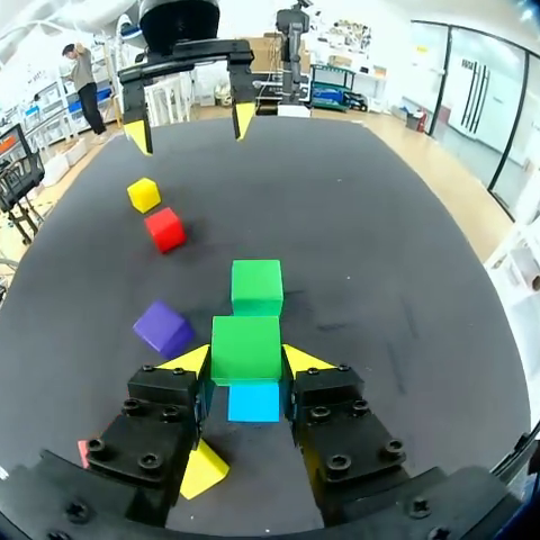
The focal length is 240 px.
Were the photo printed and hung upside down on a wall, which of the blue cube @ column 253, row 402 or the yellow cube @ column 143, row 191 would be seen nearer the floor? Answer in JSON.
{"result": "the yellow cube"}
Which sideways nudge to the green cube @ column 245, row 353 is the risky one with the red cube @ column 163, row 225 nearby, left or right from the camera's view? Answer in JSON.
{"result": "left"}
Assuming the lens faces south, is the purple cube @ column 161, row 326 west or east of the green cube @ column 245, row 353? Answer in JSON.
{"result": "east"}
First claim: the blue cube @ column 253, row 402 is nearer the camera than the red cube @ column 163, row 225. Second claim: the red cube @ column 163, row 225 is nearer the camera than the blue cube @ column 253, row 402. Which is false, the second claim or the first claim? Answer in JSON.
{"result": "the second claim"}
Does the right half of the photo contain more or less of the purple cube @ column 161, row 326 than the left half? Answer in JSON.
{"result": "less"}
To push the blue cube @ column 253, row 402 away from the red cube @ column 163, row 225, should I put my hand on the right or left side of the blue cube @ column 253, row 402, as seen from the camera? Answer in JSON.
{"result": "left"}
